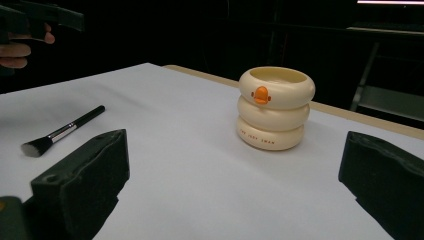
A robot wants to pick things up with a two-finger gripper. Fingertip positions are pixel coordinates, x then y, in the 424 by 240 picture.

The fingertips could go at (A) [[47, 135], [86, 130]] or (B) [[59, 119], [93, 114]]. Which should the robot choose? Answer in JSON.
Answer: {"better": "A", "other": "finger_hits_object"}

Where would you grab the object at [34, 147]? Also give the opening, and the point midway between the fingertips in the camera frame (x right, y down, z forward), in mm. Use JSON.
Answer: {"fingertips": [[64, 123], [92, 127]], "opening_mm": 53, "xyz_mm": [-219, 8, 357]}

